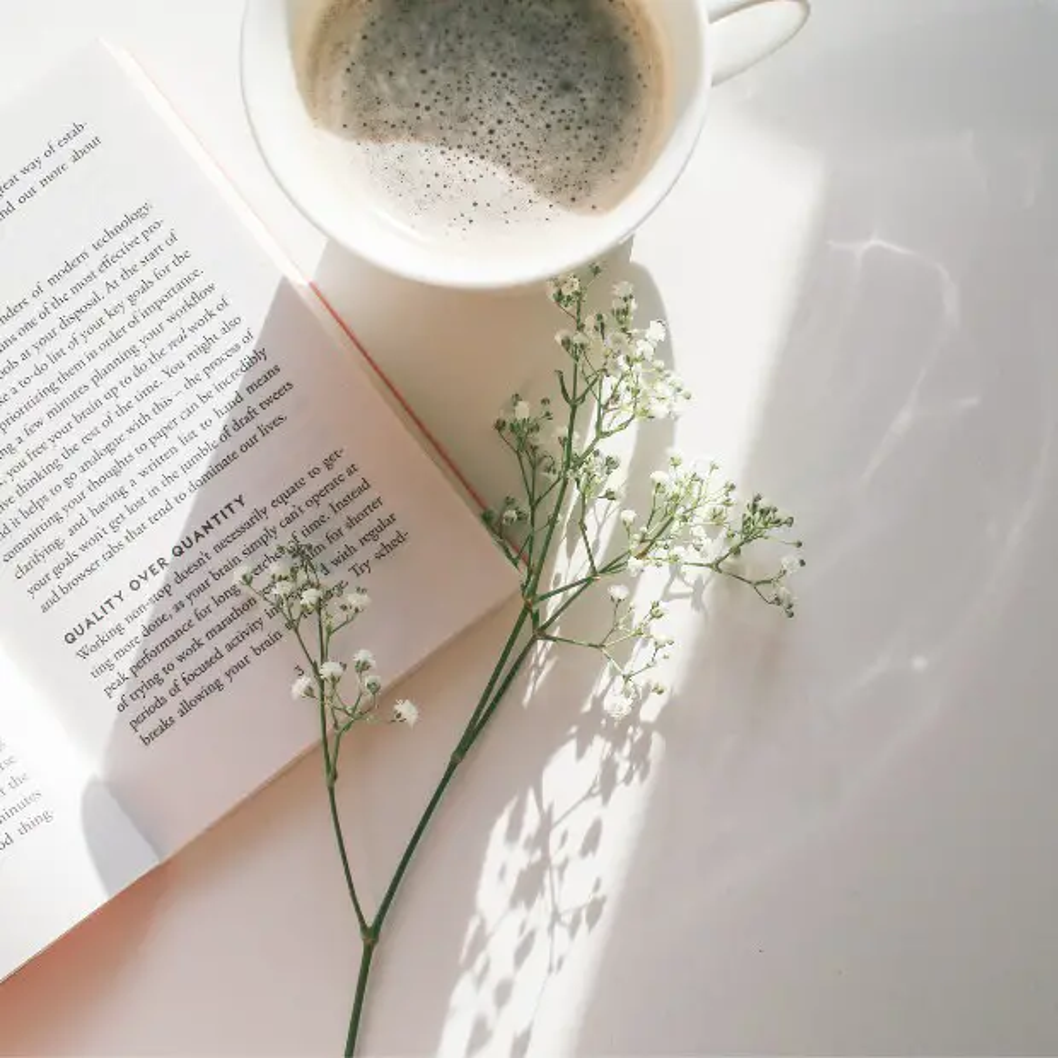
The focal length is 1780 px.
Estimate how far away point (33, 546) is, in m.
0.419
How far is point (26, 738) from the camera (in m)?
0.414
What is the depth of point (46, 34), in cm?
42.3
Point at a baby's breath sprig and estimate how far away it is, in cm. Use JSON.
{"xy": [543, 533], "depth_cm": 42.8}
